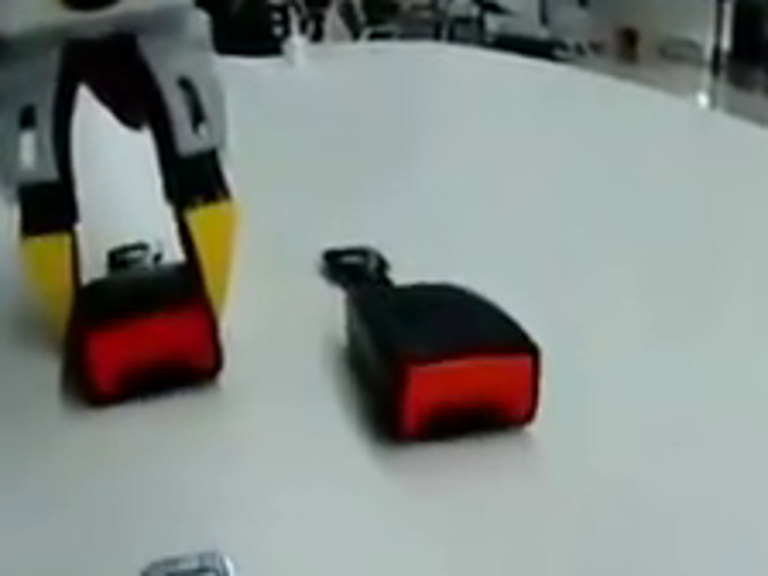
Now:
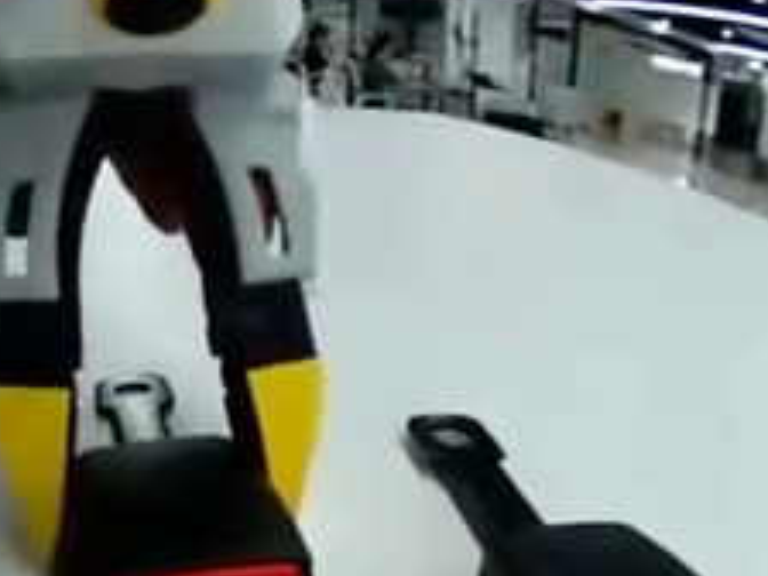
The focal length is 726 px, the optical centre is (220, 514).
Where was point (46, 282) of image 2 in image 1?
[49, 169]
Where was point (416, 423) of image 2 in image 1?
[329, 254]
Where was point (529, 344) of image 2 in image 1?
[444, 207]
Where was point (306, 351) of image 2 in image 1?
[224, 196]
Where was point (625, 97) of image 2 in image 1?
[639, 16]
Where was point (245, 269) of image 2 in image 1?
[179, 145]
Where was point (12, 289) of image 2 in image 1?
[27, 176]
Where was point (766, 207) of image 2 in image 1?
out of view
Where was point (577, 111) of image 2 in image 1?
[590, 31]
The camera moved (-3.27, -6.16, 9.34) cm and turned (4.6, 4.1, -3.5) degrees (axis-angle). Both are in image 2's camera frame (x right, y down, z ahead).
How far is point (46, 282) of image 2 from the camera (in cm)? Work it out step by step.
In image 1: (49, 169)
Lens distortion: too large to triangulate
Depth: about 17.2 cm
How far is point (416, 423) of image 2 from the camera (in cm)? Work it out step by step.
In image 1: (329, 254)
Lens distortion: too large to triangulate
Depth: about 24.1 cm
